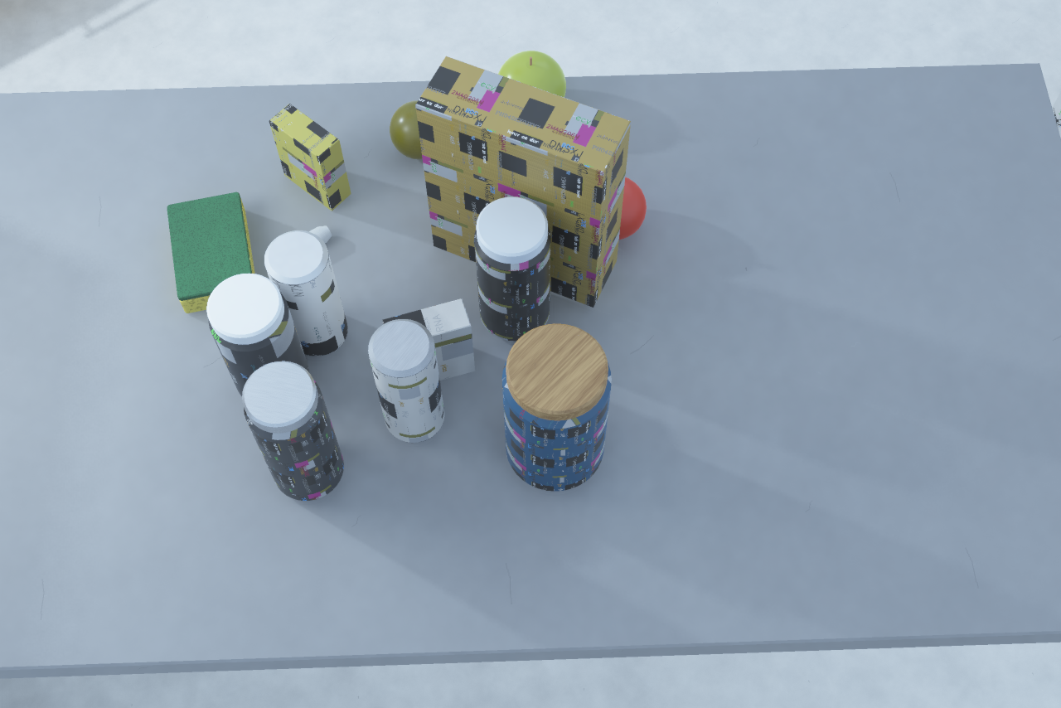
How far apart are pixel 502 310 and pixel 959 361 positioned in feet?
1.367

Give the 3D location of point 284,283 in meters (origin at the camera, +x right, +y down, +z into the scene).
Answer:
(-0.202, -0.057, 1.061)

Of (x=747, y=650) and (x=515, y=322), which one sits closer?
(x=747, y=650)

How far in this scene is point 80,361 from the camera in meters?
1.174

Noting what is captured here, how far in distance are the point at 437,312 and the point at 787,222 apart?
14.45 inches

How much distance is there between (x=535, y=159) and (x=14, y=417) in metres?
0.521

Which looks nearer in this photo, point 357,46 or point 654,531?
point 654,531

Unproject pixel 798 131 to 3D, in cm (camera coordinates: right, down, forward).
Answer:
(26.8, -22.2, 129.3)

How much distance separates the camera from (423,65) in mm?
2304

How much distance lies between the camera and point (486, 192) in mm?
1110

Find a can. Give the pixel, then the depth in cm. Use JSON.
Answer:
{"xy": [308, 290], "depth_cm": 107.2}

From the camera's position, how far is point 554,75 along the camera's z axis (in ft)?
4.120

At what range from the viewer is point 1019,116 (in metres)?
1.300

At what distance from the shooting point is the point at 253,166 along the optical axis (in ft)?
4.185

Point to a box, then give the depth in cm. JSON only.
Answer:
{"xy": [526, 159], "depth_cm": 104.2}

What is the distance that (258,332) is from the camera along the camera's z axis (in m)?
1.037

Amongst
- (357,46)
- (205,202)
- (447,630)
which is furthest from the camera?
(357,46)

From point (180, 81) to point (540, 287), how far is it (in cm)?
140.1

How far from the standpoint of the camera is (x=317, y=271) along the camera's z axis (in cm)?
106.3
